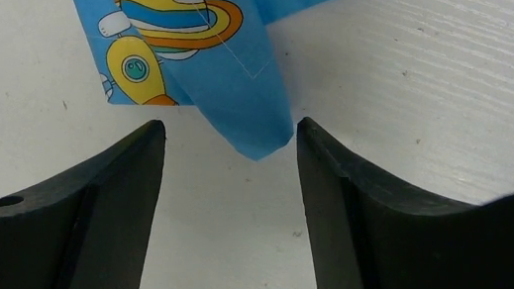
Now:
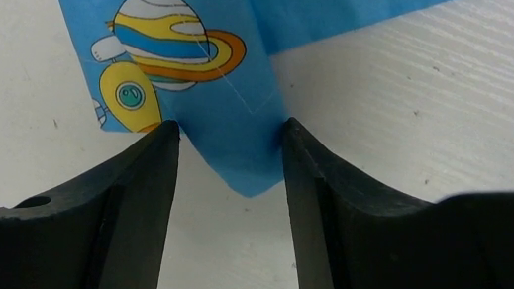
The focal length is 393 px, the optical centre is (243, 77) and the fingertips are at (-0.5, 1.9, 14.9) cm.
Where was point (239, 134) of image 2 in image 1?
[237, 99]
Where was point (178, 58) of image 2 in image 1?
[180, 28]
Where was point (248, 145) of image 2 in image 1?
[250, 109]
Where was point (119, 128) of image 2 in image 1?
[125, 100]
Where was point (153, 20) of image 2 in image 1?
out of view
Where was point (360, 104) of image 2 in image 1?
[352, 68]
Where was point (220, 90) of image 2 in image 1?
[220, 55]
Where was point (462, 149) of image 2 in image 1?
[451, 106]
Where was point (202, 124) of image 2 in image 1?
[203, 91]
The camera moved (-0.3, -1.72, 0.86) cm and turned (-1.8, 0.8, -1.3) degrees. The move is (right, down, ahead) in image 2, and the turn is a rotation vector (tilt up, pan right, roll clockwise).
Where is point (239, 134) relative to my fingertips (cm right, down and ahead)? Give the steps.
Same point in image 1: (237, 99)
Lens distortion: small
Corrected for the turn = (237, 99) rotated by (1.8, -0.8, 1.3) degrees = (231, 86)
Disparity in y = 86 - 134 = -48 px
Pixels from centre = 86 - 77 = 9 px
Depth = (focal length * move down - pixels from centre * move ahead) / disparity = (393 * (-1.72) - 9 * 0.86) / (-48) = (-675.96 - 7.74) / (-48) = -683.7 / (-48) = 14.2 cm
Right of the camera = (x - centre x) * depth / focal length = (239 - 243) * 14.2 / 393 = -0.1 cm
Down from the camera = (y - centre y) * depth / focal length = (134 - 77) * 14.2 / 393 = 2.1 cm
Offset = (right, down, depth) - fingertips = (-0.1, 2.1, 14.2) - (-0.5, 1.9, 14.9) = (0.4, 0.2, -0.7) cm
Between the fingers? yes
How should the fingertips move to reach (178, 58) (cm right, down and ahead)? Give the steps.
Same point in image 1: (180, 28)
Lens distortion: small
Corrected for the turn = (180, 28) rotated by (1.8, -0.8, 1.3) degrees = (175, 14)
Disparity in y = 14 - 58 = -44 px
Pixels from centre = 14 - 77 = -63 px
Depth = (focal length * move down - pixels from centre * move ahead) / disparity = (393 * (-1.72) - (-63) * 0.86) / (-44) = (-675.96 - (-54.18)) / (-44) = -621.78 / (-44) = 14.1 cm
Right of the camera = (x - centre x) * depth / focal length = (178 - 243) * 14.1 / 393 = -2.3 cm
Down from the camera = (y - centre y) * depth / focal length = (58 - 77) * 14.1 / 393 = -0.7 cm
Offset = (right, down, depth) - fingertips = (-2.3, -0.7, 14.1) - (-0.5, 1.9, 14.9) = (-1.8, -2.6, -0.8) cm
Between the fingers? no
